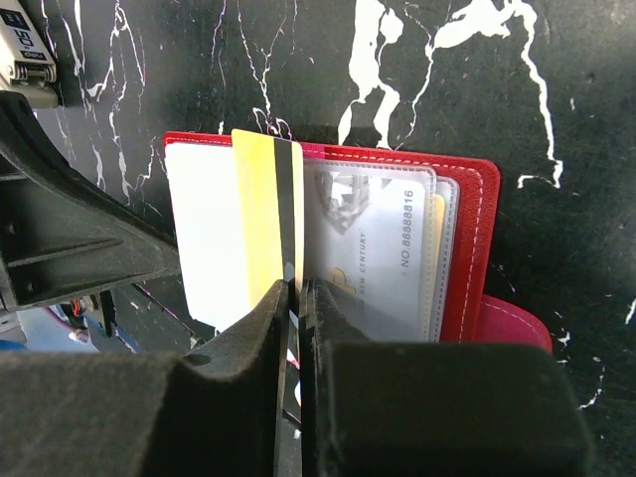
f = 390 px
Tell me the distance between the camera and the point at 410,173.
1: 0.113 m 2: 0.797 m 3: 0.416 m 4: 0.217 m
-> 1: 0.113 m
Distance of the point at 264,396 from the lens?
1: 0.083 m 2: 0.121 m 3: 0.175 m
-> 1: 0.083 m
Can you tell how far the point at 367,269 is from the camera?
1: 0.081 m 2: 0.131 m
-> 2: 0.131 m
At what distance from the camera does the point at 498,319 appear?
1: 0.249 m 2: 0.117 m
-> 2: 0.117 m
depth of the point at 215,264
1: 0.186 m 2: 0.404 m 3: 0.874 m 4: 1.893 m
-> 1: 0.186 m
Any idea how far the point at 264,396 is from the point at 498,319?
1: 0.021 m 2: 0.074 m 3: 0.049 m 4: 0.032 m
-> 2: 0.074 m
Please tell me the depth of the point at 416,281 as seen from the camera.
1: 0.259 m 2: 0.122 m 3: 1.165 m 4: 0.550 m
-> 2: 0.122 m
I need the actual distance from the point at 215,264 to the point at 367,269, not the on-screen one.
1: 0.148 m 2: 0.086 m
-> 2: 0.086 m
